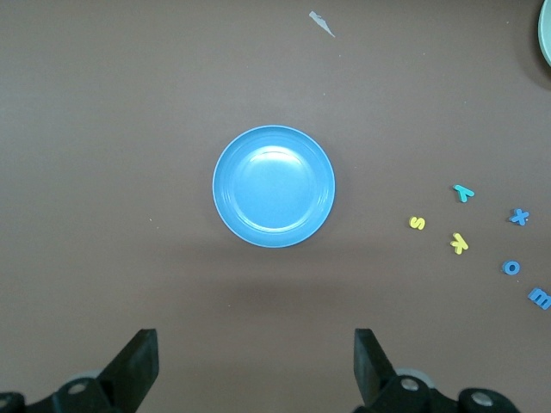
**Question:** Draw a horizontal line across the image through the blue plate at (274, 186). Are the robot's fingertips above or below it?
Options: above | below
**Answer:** below

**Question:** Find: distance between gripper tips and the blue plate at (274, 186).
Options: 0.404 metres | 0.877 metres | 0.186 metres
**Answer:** 0.404 metres

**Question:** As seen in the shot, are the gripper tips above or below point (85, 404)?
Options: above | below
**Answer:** above

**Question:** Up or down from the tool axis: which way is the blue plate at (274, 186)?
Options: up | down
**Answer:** up

